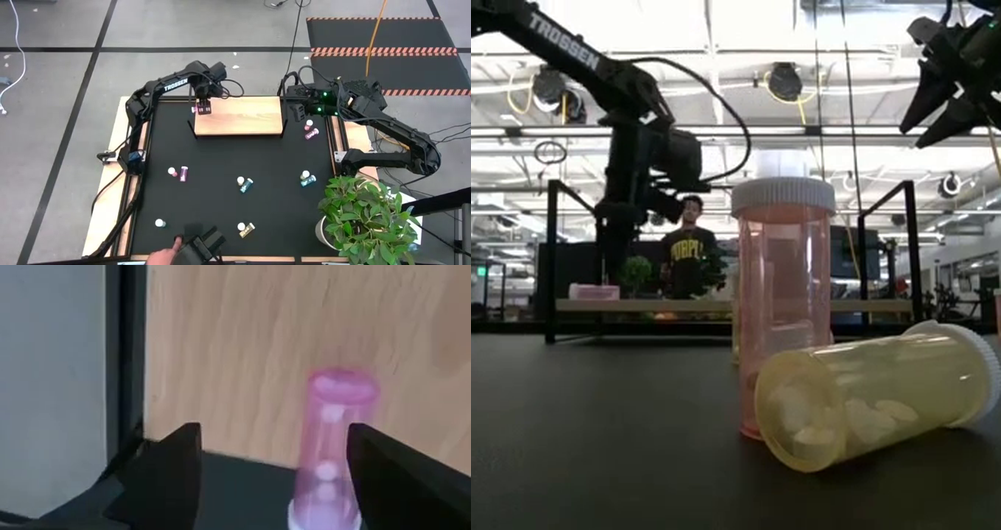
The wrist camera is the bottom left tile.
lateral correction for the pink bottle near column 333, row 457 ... Right
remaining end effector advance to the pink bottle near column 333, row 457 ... 2.4 centimetres
